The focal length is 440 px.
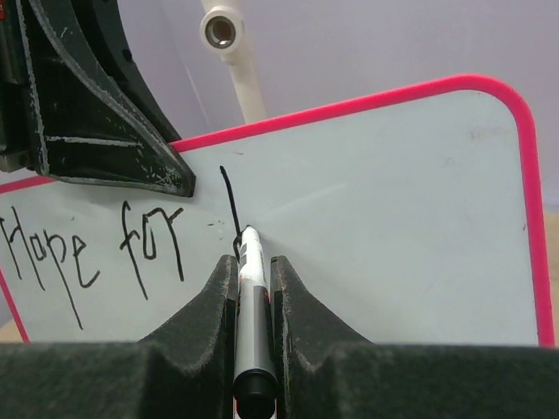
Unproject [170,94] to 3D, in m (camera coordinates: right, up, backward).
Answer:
(-0.218, 0.228, -0.858)

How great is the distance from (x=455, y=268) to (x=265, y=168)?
0.097 m

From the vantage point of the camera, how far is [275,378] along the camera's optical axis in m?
0.090

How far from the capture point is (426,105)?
0.179m

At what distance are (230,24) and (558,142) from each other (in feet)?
1.280

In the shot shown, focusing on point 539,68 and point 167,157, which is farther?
point 539,68

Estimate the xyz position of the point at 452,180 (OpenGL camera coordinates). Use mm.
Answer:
(71, 12, -181)

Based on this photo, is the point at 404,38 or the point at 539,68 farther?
the point at 404,38

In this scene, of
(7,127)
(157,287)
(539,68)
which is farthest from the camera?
(539,68)

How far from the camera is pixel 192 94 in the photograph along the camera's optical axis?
894 mm

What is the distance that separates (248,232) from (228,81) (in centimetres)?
65.9

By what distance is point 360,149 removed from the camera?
0.631 ft

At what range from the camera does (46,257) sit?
0.940ft

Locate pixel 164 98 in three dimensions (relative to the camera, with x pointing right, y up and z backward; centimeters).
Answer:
(-22.7, 21.8, -85.0)

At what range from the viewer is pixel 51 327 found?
30.6cm

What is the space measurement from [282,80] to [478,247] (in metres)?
0.593

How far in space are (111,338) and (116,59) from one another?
0.179 m

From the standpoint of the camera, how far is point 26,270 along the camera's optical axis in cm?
29.7

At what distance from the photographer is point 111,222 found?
0.849ft

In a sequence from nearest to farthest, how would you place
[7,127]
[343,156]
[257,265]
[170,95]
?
[257,265], [343,156], [7,127], [170,95]

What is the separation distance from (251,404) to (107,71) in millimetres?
199

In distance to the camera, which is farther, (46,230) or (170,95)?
(170,95)

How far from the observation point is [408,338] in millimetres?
208
